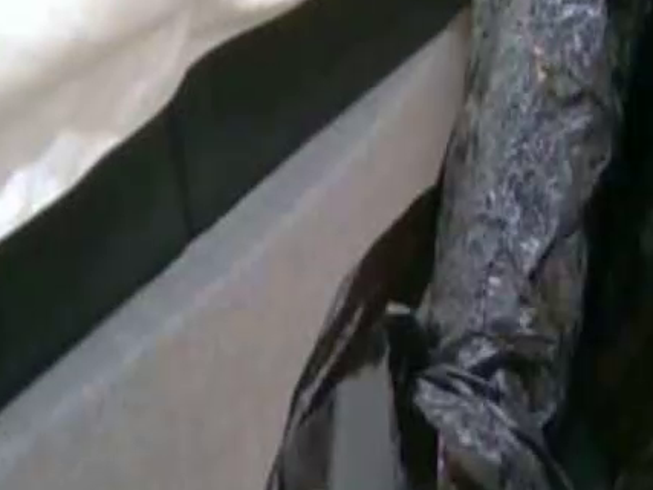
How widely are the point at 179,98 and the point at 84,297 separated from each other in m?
0.12

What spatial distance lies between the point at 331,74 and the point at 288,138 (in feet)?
0.23

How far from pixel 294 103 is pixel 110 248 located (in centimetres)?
20.5

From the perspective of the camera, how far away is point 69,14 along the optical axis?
36.1 centimetres

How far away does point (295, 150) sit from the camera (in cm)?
64.4

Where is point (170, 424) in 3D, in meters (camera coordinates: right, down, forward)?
(-0.105, 0.092, 0.512)

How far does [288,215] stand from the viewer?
23.92 inches

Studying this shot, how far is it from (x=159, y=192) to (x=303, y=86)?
0.17 meters

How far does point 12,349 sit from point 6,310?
0.063 ft

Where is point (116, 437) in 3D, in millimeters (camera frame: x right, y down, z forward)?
(-131, 91, 476)

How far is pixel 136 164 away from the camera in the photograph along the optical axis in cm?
48.4

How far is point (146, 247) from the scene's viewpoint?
504mm

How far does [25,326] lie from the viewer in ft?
1.40

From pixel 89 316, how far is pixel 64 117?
0.12 m

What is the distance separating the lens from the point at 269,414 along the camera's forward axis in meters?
0.60

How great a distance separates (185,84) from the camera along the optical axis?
510 millimetres

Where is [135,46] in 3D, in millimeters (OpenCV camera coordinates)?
(-99, -77, 410)

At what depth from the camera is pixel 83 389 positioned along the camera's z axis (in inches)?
17.83
